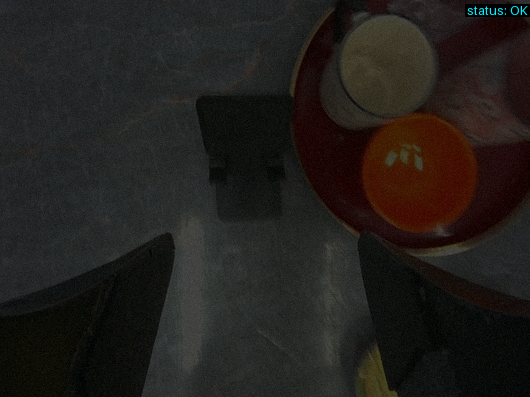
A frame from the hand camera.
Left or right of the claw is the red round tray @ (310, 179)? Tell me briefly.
Confirmed: right.

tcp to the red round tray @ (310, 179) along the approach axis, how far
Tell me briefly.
Estimated 15.1 centimeters.

